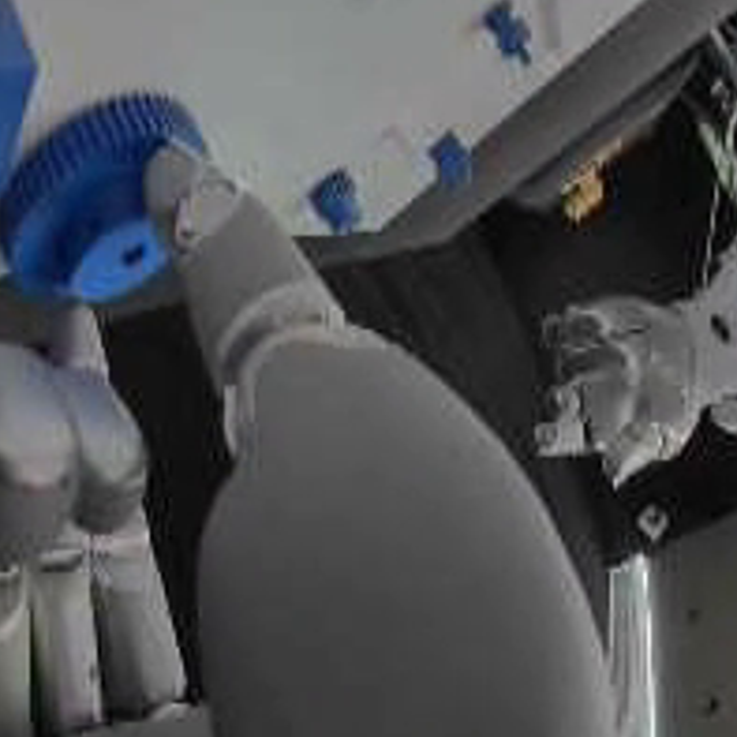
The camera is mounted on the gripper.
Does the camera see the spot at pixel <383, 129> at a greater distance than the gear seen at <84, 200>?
Yes.
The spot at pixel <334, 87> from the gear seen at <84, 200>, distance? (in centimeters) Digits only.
9.7
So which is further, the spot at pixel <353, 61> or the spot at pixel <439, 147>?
spot at pixel <439, 147>
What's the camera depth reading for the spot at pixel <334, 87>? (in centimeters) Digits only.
16.8
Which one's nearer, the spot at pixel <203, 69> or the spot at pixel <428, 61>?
spot at pixel <203, 69>
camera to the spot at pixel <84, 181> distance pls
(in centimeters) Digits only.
9.8
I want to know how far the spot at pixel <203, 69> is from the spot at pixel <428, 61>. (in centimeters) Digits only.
11.1
